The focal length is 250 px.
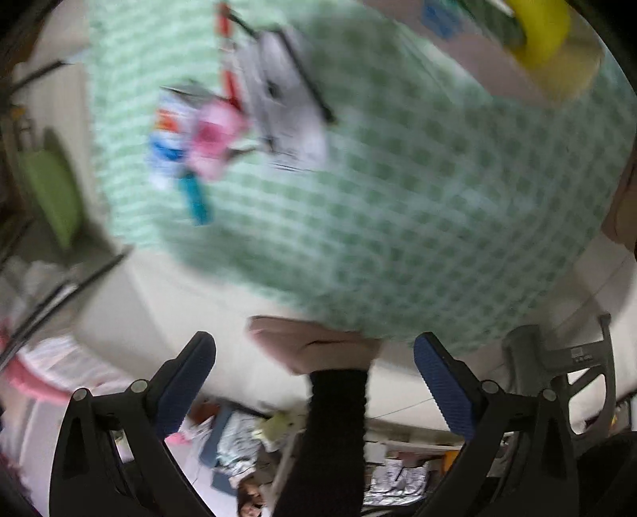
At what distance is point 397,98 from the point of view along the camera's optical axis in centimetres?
15.0

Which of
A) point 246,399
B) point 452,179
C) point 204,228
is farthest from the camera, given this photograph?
point 246,399

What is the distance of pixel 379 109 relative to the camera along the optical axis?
0.162 meters

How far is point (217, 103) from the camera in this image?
0.580 ft

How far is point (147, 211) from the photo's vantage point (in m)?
0.317

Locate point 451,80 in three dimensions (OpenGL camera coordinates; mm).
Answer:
(106, 144, -124)

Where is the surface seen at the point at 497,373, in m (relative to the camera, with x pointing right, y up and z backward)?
(0.383, -0.218, -0.367)

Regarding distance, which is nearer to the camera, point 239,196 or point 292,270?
point 239,196

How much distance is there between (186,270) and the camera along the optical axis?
0.419 meters

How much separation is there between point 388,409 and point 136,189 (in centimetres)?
88.3

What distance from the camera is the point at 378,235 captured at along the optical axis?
0.247 metres

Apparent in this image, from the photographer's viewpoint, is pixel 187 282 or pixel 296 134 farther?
pixel 187 282

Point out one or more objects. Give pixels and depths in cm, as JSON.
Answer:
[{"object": "black sleeve", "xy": [334, 437], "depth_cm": 25.8}, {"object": "cloth", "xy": [398, 198], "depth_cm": 21.3}]

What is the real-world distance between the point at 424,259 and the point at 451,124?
5.78 inches

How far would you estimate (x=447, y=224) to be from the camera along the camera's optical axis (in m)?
0.213

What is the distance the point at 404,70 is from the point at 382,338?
35.7 centimetres

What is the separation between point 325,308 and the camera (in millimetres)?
352

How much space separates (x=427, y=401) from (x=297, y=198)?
66.5 cm
